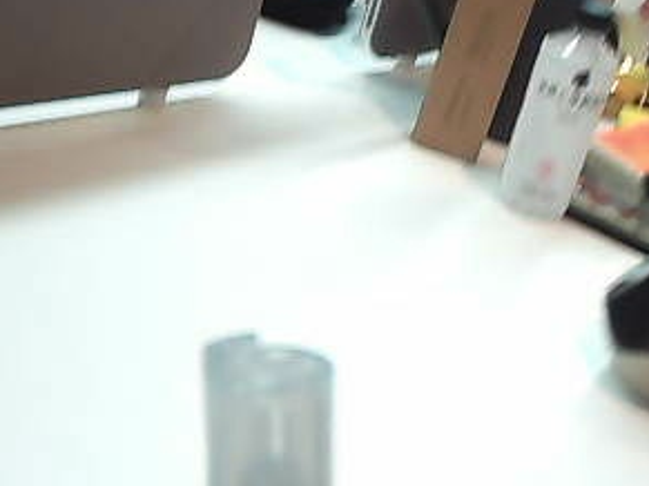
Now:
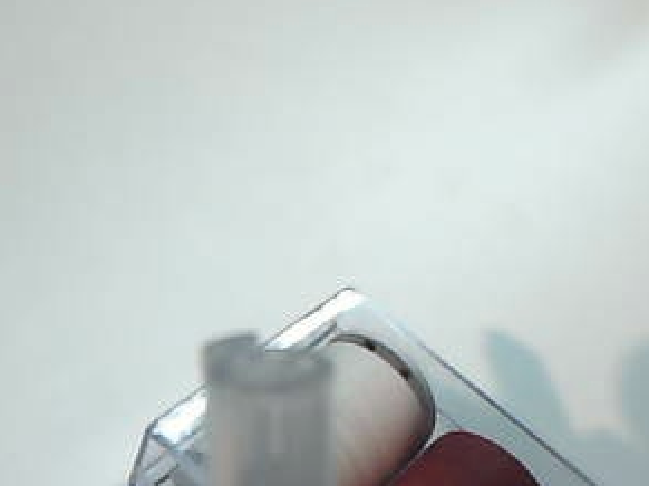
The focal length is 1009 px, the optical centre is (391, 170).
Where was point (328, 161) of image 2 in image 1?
out of view
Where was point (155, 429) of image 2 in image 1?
out of view
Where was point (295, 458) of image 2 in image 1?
moved
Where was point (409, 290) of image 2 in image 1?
out of view
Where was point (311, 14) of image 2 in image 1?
[185, 354]
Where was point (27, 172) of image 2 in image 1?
out of view
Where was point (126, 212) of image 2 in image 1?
out of view
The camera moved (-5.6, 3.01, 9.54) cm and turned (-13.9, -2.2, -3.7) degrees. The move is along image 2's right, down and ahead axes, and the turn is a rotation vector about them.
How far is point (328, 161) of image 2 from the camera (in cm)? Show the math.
In image 1: out of view, so can't triangulate
Estimated depth ≈ 38.7 cm
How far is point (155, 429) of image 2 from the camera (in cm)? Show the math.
In image 1: out of view, so can't triangulate
Estimated depth ≈ 22.2 cm
